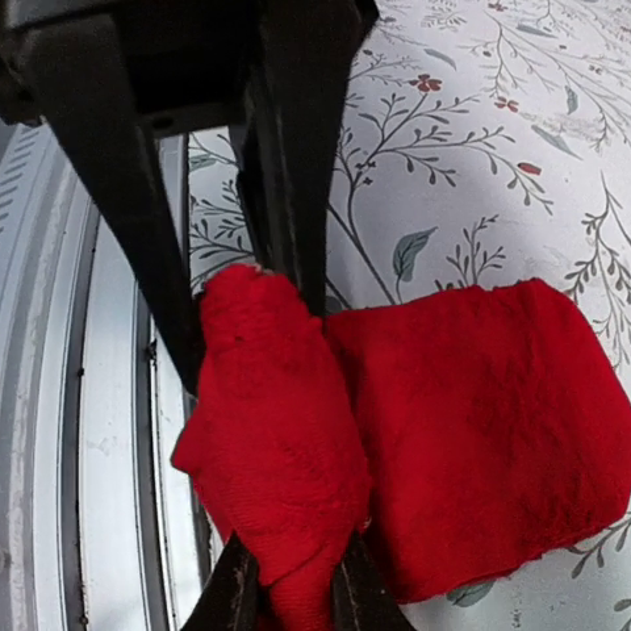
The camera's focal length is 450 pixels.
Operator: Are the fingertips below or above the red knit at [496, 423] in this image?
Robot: below
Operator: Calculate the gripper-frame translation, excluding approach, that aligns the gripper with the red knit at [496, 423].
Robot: right by 5.4 cm and up by 1.3 cm
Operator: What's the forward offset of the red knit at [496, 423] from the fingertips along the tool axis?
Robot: 2.4 cm
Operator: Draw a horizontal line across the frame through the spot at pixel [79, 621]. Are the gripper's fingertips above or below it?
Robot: above
